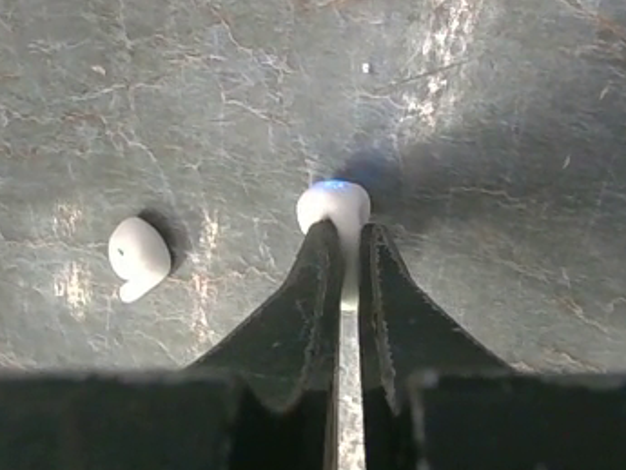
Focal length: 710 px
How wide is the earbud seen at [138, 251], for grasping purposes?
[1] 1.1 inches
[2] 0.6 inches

2

